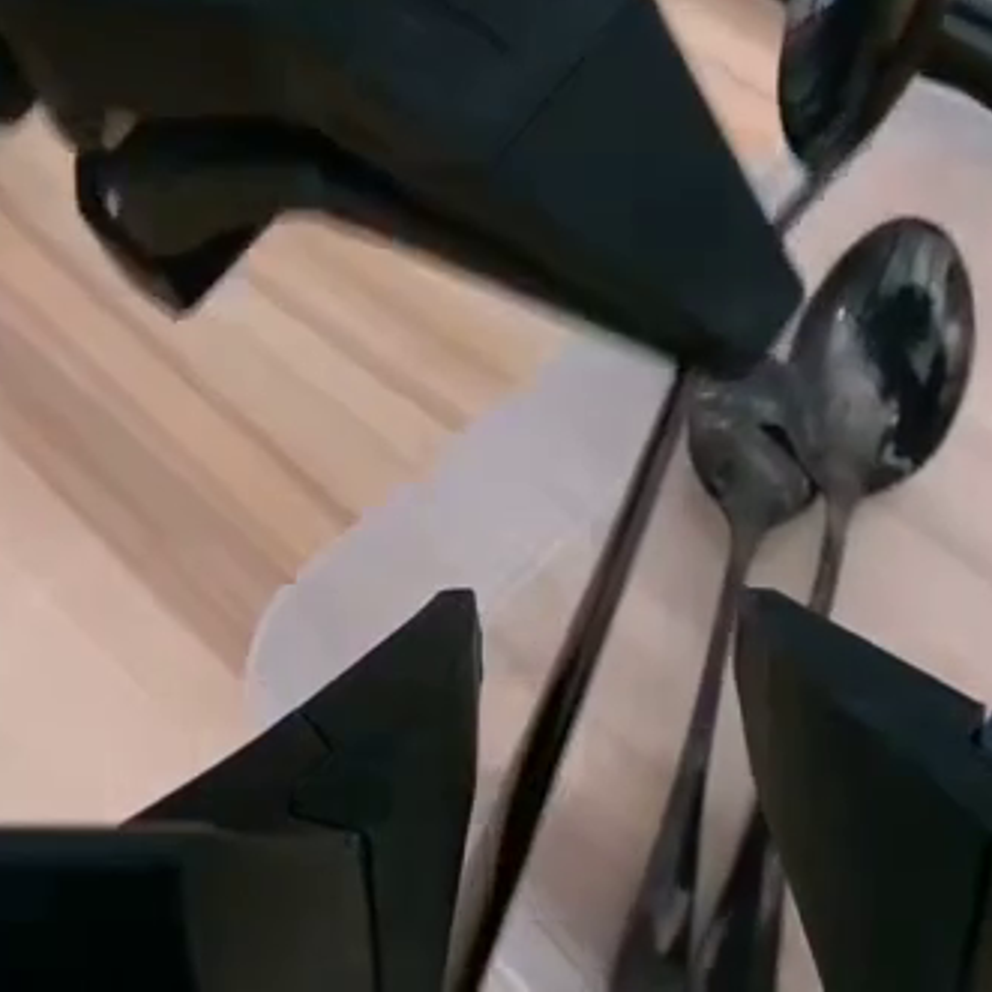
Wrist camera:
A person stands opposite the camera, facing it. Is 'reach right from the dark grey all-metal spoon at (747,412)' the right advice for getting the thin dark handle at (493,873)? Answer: Yes
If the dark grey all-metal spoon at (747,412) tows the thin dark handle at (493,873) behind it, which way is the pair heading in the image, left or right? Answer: Right
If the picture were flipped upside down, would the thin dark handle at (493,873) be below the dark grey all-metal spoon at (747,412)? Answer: No
